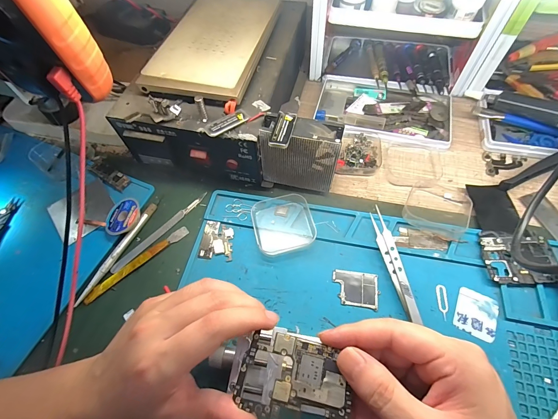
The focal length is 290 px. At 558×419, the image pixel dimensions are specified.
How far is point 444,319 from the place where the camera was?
0.269 metres

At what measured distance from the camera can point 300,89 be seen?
43.4 centimetres

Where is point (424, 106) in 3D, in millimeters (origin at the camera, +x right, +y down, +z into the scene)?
(203, -143, 405)

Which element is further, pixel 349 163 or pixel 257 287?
pixel 349 163

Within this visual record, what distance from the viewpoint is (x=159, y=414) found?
0.178m

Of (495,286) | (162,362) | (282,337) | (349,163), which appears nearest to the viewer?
(162,362)

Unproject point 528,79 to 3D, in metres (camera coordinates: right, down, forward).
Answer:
(0.328, -0.171, 0.383)

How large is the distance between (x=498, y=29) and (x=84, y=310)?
0.542 metres

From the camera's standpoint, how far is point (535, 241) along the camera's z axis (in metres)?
0.297

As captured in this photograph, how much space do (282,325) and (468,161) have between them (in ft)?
0.992

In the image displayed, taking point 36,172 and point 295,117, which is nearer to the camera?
point 295,117

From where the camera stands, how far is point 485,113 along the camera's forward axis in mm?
374

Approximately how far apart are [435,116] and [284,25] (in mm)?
235

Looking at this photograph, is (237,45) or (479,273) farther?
(237,45)

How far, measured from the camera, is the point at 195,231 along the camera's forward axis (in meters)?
0.328

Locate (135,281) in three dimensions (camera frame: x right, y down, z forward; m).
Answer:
(-0.152, 0.076, 0.302)

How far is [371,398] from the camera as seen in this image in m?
0.162

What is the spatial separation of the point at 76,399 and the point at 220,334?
0.387ft

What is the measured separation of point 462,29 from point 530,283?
0.296 meters

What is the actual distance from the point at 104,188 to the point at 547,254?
49.5 cm

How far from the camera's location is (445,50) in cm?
44.1

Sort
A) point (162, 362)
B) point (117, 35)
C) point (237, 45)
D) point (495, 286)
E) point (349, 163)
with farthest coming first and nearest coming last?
point (117, 35) > point (349, 163) > point (237, 45) > point (495, 286) > point (162, 362)

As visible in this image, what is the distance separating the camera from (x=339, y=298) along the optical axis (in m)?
0.282
